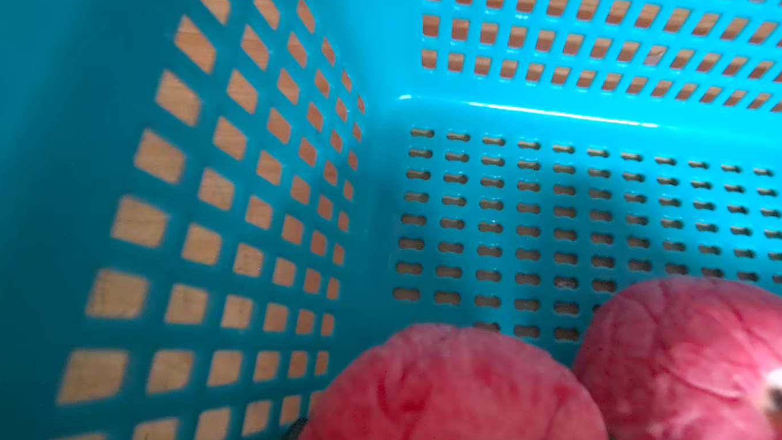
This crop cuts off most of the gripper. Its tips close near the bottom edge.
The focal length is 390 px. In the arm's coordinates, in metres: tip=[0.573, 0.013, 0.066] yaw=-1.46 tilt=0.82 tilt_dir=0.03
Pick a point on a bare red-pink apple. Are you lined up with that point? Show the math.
Bare red-pink apple: pixel (446, 410)
Spot straight below the gripper: (449, 436)
Gap right in the picture ≈ -0.003 m
Gap up in the picture ≈ 0.007 m
Picture right, in the arm's axes = (cos(yaw), sin(yaw)) = (cos(-1.46), sin(-1.46)) = (0.111, -0.994)
Picture up, in the arm's axes = (-sin(yaw), cos(yaw)) = (0.994, 0.111)
Move = gap right · picture right + gap up · picture up = -0.003 · (0.111, -0.994) + 0.007 · (0.994, 0.111) = (0.007, 0.004) m
Goal = tip + move = (0.573, 0.013) + (0.007, 0.004) = (0.580, 0.017) m
Distance to move = √(0.007² + 0.004²) = 0.008 m
Lined up (within 0.02 m)? 0.008 < 0.02, so yes
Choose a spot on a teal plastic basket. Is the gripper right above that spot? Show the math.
Teal plastic basket: pixel (68, 122)
Spot straight below the gripper: (449, 436)
Gap right in the picture ≈ -0.063 m
Gap up in the picture ≈ 0.047 m
Picture right, in the arm's axes = (cos(yaw), sin(yaw)) = (cos(-1.46), sin(-1.46)) = (0.111, -0.994)
Picture up, in the arm's axes = (-sin(yaw), cos(yaw)) = (0.994, 0.111)
Move = gap right · picture right + gap up · picture up = -0.063 · (0.111, -0.994) + 0.047 · (0.994, 0.111) = (0.040, 0.068) m
Goal = tip + move = (0.573, 0.013) + (0.040, 0.068) = (0.613, 0.081) m
Distance to move = √(0.040² + 0.068²) = 0.079 m
Lined up (within 0.02 m)? 0.079 ≥ 0.02, so no
